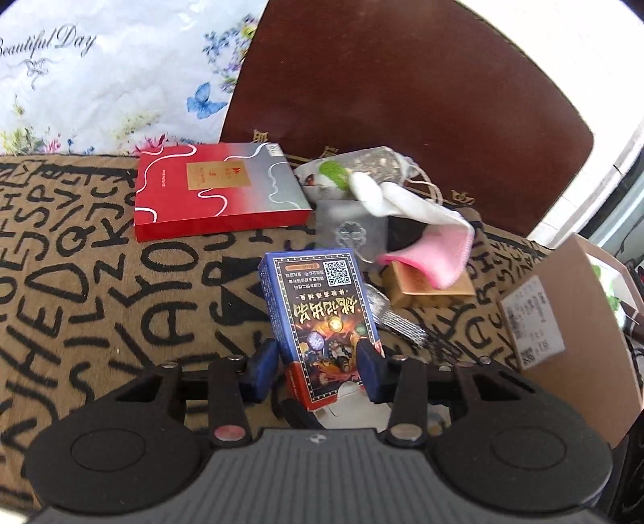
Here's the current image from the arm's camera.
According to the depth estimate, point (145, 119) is 23 cm from the camera.
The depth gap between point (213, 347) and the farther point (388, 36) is 3 cm.
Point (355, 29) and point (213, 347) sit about 28 cm from each other.
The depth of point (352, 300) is 15 cm.
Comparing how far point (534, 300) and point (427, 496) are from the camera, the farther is point (534, 300).
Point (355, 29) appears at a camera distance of 20 cm.
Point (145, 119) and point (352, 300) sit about 26 cm from each other.
